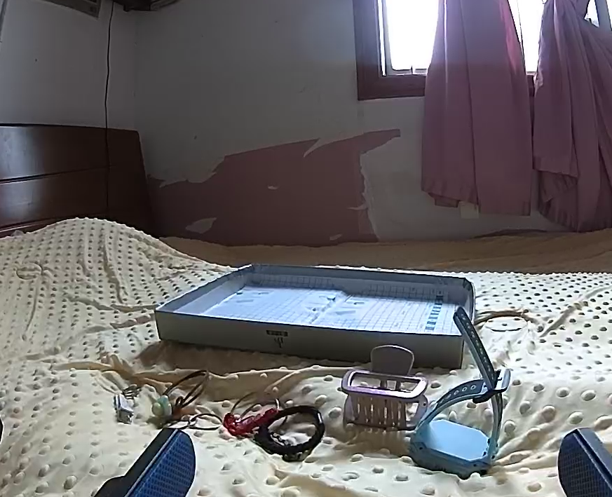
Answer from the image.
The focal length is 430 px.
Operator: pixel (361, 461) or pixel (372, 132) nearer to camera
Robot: Pixel (361, 461)
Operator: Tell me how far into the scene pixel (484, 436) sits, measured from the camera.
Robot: 0.244 metres
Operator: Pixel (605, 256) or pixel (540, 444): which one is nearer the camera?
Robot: Pixel (540, 444)
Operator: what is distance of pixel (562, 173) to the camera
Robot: 1.147 metres
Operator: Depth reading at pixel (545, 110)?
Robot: 1.155 metres
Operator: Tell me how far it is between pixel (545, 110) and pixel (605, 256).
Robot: 0.509 metres
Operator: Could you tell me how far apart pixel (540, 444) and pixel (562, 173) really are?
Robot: 1.178 metres
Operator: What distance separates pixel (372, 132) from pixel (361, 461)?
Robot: 1.273 metres
